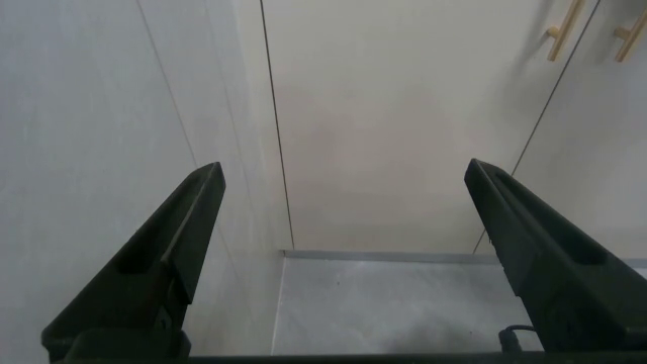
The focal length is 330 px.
Checking: how far is the spot at pixel column 196, row 82 from my camera right now (centimetres)? Number only. Answer: 30.5
Measure how far the spot at pixel column 196, row 82 and the spot at pixel column 363, row 246 are from each other. In centimetres, please. Number only. Answer: 52.4
What's the depth of the spot at pixel column 363, row 246 in this frame (centimetres)? Number only. Answer: 72.8
Range to the spot at pixel column 399, row 259 (centimetres)? Number only. Answer: 85.0
The spot at pixel column 217, row 58: less than 70 centimeters from camera? True or false? Answer: true
